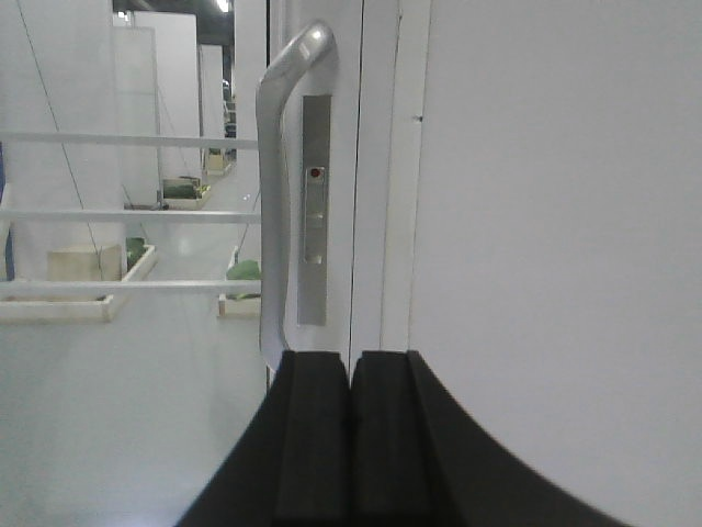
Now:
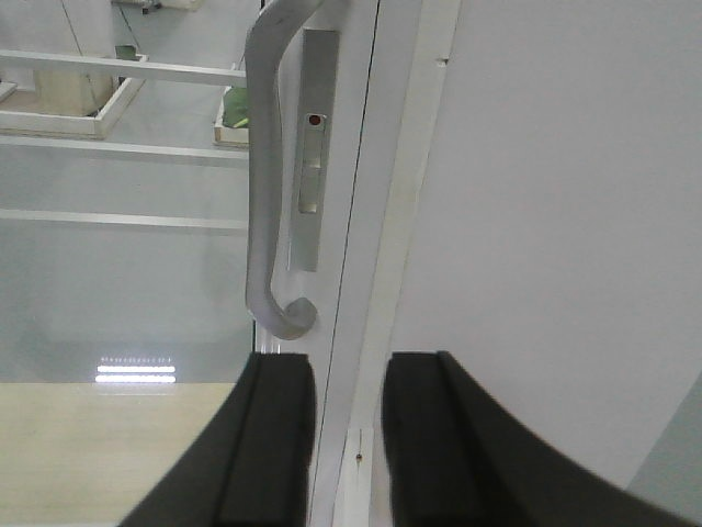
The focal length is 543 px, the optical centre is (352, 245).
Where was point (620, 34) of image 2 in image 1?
[562, 88]
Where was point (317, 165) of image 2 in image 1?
[319, 215]
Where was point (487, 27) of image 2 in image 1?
[451, 89]
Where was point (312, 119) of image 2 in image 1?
[312, 172]
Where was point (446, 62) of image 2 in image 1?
[421, 119]
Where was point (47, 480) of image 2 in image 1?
out of view
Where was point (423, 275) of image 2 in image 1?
[430, 327]
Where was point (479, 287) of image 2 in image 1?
[487, 338]
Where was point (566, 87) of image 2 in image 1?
[527, 135]
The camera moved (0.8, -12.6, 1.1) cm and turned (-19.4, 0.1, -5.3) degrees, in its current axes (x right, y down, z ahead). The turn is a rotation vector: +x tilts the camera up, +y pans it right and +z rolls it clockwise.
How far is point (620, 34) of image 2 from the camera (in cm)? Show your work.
Same point in image 1: (562, 88)
Lens distortion: small
Corrected for the turn = (562, 88) rotated by (19.4, -0.1, 5.3) degrees = (622, -116)
Disparity in y = -116 - 34 = -150 px
Pixels from centre = -116 - 245 = -361 px
Depth = (focal length × move down - pixels from centre × move ahead) / disparity = (543 × (-12.6) - (-361) × 1.1) / (-150) = (-6841.8 - (-397.1)) / (-150) = -6444.7 / (-150) = 43.0 cm
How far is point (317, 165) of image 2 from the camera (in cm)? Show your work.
Same point in image 1: (319, 215)
Lens distortion: small
Corrected for the turn = (319, 215) rotated by (19.4, -0.1, 5.3) degrees = (327, 16)
Disparity in y = 16 - 165 = -149 px
Pixels from centre = 16 - 245 = -229 px
Depth = (focal length × move down - pixels from centre × move ahead) / disparity = (543 × (-12.6) - (-229) × 1.1) / (-149) = (-6841.8 - (-251.9)) / (-149) = -6589.9 / (-149) = 44.2 cm
